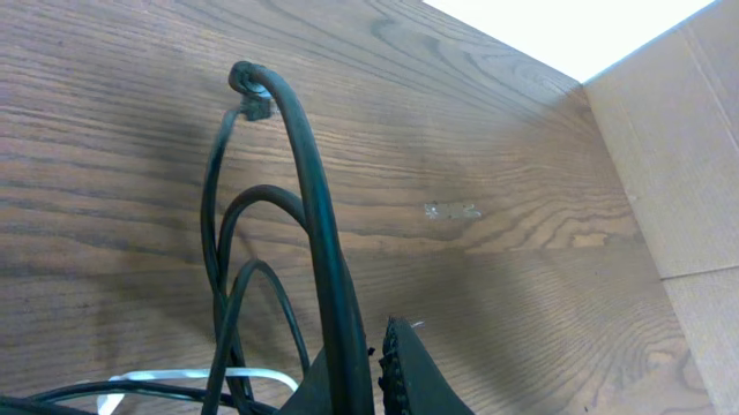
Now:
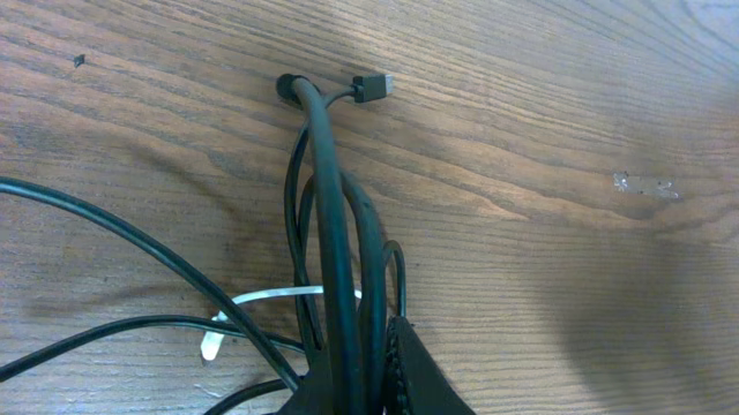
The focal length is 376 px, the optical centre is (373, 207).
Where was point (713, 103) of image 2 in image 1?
[498, 133]
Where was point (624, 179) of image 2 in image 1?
[433, 207]
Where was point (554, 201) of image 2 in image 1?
[372, 237]
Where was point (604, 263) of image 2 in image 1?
[422, 285]
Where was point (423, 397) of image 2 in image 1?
on the gripper
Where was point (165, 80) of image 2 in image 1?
out of view
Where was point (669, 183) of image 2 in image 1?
[472, 205]
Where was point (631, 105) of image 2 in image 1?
[433, 142]
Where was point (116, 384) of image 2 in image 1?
out of view
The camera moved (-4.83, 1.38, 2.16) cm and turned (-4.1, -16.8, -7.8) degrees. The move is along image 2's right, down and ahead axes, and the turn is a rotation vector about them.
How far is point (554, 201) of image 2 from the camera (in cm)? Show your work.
In image 1: (372, 237)
Lens distortion: small
With the camera's turn undone = (372, 237) rotated by (4.1, 16.8, 7.8) degrees = (482, 218)
Shift in x = 482 - 554 = -72 px
Pixels from centre = 482 - 373 = 109 px
Depth = (focal length * move right - pixels from centre * move ahead) / shift = (376 * (-4.83) - 109 * 2.16) / (-72) = (-1816.08 - 235.44) / (-72) = -2051.52 / (-72) = 28.5 cm
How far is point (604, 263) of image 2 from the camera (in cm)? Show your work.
In image 1: (422, 285)
Lens distortion: small
With the camera's turn undone = (422, 285) rotated by (4.1, 16.8, 7.8) degrees = (530, 277)
Shift in x = 530 - 604 = -74 px
Pixels from centre = 530 - 373 = 157 px
Depth = (focal length * move right - pixels from centre * move ahead) / shift = (376 * (-4.83) - 157 * 2.16) / (-74) = (-1816.08 - 339.12) / (-74) = -2155.2 / (-74) = 29.1 cm
